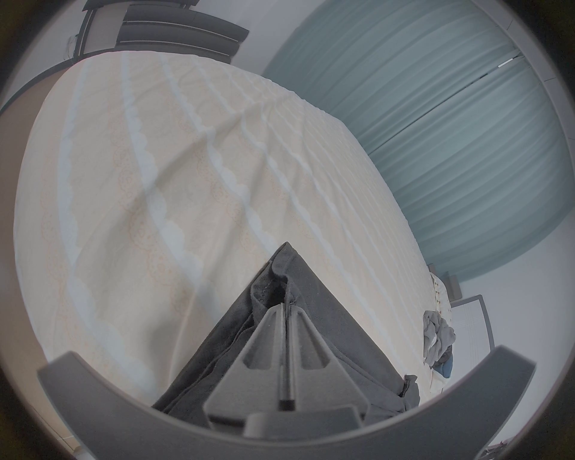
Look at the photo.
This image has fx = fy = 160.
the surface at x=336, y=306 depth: 0.170m
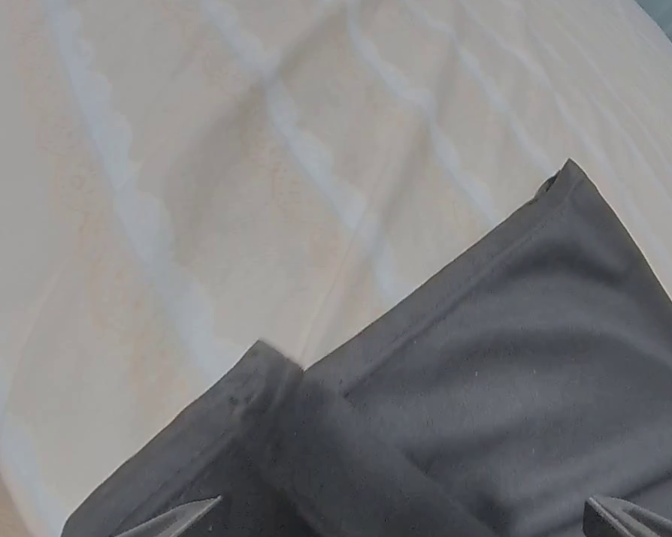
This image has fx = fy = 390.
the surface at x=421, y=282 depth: 0.164m
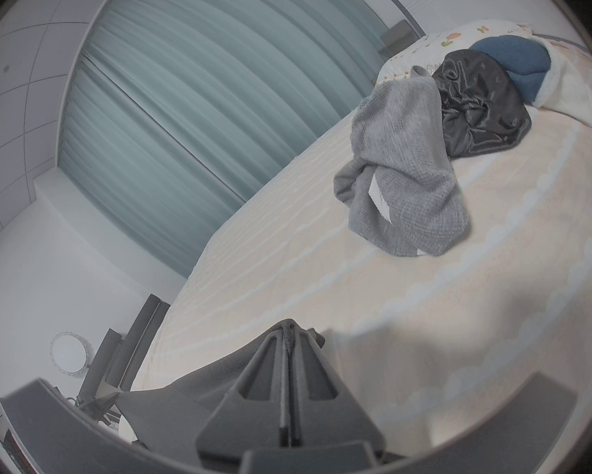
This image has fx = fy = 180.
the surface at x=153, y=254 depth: 2.014m
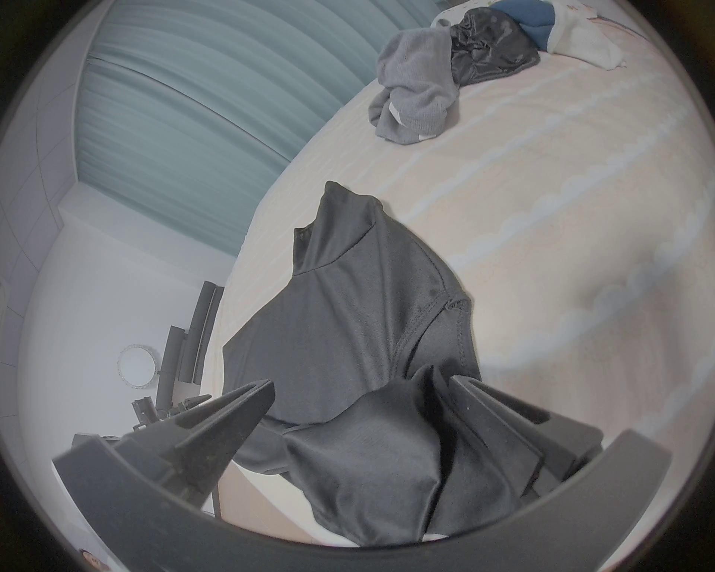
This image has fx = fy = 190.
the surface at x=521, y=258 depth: 0.103m
